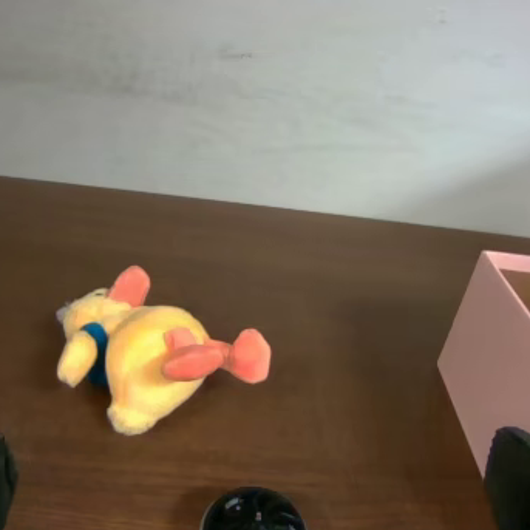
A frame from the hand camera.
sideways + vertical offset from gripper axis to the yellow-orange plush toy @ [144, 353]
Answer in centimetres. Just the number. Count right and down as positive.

-6.1, 9.6

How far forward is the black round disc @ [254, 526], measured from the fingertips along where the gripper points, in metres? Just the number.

0.092

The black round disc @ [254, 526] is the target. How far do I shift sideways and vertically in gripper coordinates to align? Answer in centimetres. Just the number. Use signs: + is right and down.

0.3, 13.9

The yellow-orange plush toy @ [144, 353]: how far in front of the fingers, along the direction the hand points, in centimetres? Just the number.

17.4

